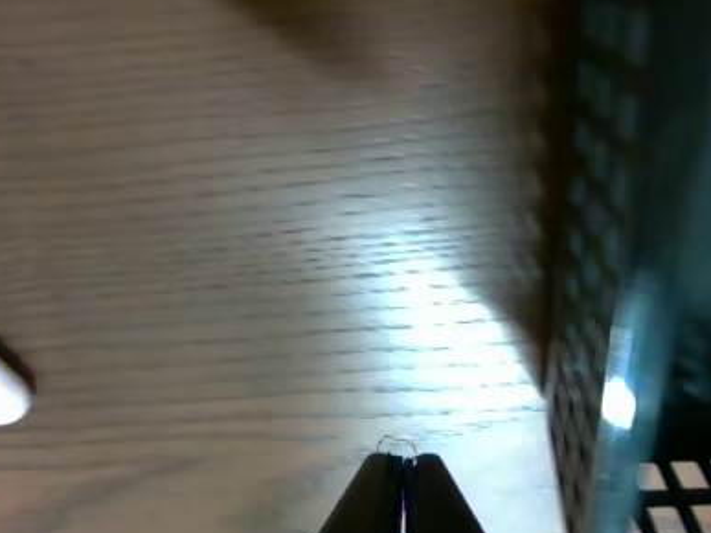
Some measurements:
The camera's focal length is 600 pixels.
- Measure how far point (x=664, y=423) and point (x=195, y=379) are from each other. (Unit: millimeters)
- About 149 millimetres apart.
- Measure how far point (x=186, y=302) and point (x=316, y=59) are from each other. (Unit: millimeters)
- About 77 millimetres apart.
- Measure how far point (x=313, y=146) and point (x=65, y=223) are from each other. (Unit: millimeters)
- About 70 millimetres apart.
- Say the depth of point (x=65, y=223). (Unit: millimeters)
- Close to 163 millimetres.
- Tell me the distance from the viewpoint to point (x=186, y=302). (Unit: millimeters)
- Looks like 174 millimetres.
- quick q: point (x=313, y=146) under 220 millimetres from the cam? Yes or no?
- Yes.
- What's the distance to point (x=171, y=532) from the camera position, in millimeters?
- That's 219 millimetres.
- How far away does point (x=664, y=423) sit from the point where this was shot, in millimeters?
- It's roughly 185 millimetres from the lens.
